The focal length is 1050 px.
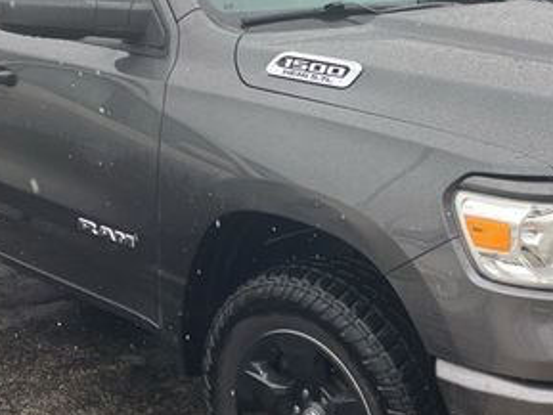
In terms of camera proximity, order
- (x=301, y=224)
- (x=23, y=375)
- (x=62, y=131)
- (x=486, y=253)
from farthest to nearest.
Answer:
1. (x=23, y=375)
2. (x=62, y=131)
3. (x=301, y=224)
4. (x=486, y=253)

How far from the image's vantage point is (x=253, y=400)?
9.48ft

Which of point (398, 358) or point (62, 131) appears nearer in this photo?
point (398, 358)

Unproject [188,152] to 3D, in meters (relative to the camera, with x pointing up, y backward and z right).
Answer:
(0.15, -2.93, -0.24)

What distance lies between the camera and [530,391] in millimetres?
2231

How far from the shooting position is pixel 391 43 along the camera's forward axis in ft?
9.63

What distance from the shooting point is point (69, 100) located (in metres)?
3.35

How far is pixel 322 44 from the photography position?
291 centimetres

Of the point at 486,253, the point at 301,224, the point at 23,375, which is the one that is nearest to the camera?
the point at 486,253

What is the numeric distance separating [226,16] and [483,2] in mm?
1068

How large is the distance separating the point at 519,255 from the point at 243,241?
98 cm

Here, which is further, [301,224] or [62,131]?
[62,131]

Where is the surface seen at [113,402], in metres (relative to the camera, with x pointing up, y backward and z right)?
(-0.71, -3.90, -0.59)

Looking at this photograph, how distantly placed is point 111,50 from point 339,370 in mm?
1285

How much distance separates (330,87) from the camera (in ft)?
8.78

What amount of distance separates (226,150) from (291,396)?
676 mm

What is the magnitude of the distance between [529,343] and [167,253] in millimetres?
1227

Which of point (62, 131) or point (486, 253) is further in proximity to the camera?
point (62, 131)

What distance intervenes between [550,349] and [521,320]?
0.08m

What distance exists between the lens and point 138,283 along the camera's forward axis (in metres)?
3.25

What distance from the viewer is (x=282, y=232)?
287 cm

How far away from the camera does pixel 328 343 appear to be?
8.55ft

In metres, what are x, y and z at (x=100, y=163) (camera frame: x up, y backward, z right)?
(0.14, -3.24, -0.54)
